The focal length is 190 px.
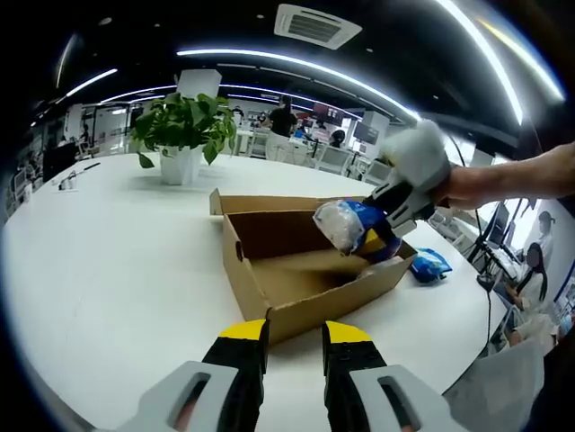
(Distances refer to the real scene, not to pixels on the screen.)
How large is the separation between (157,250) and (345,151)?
8.792 ft

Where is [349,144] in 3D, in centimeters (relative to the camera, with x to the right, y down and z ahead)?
(109.9, -180.0, 341.7)

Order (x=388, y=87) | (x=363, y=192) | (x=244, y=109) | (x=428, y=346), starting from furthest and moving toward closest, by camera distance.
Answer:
(x=244, y=109) → (x=388, y=87) → (x=363, y=192) → (x=428, y=346)

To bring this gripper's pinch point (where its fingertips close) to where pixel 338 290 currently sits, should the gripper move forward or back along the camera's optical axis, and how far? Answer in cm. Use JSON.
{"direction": "forward", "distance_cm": 5.9}

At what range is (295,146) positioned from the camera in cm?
278.7

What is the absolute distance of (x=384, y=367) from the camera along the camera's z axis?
57 millimetres

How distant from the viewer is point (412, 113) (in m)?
3.19

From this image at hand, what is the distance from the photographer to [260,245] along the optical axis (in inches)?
11.82

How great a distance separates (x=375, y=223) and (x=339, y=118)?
328.1 cm

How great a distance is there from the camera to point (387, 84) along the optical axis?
2.70 metres

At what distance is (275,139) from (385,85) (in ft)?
9.46

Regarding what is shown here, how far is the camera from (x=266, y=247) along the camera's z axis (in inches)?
12.20

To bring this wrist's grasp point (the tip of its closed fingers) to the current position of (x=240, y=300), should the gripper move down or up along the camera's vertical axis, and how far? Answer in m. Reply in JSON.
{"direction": "down", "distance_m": 0.030}

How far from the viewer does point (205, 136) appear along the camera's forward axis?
17.55 inches

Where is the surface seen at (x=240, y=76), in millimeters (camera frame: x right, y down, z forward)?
(-1594, -4508, 3883)

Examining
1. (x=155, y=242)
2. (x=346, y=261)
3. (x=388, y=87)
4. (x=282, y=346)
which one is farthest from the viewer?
(x=388, y=87)

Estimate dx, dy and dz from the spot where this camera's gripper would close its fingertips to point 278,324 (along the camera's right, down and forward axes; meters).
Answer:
(-0.013, 0.035, 0.040)

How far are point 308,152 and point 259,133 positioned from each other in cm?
86.8

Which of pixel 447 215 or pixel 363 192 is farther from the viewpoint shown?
pixel 447 215

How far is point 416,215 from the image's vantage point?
0.651ft

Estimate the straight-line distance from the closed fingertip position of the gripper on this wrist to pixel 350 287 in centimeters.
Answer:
9.7

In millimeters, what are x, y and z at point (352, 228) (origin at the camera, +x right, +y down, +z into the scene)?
(72, -7, 233)

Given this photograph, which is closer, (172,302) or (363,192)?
(172,302)

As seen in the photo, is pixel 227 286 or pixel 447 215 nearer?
pixel 227 286

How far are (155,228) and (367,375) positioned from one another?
0.40 metres

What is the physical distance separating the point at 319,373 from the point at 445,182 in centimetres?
26.9

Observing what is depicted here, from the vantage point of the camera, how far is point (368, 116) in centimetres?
471.8
